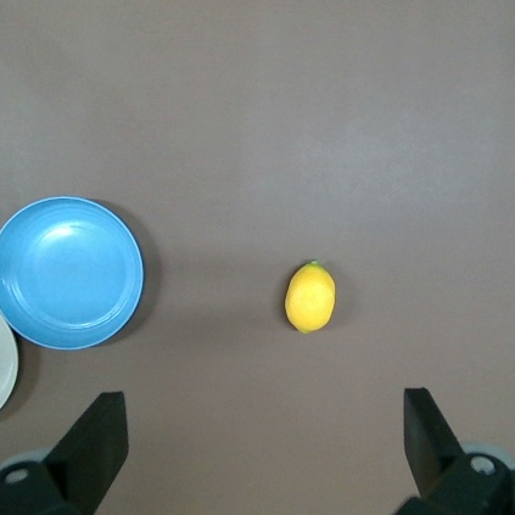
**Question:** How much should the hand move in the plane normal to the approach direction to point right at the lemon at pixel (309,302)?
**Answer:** To center the lemon at pixel (309,302) on the tool axis, the gripper moves 2.9 centimetres to the right and 8.2 centimetres down.

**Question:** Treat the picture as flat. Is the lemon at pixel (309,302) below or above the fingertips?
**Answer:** In the picture, the lemon at pixel (309,302) is above the fingertips.

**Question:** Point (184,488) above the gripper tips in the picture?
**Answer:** No.

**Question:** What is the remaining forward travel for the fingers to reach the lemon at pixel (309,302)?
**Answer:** 40.2 centimetres more.

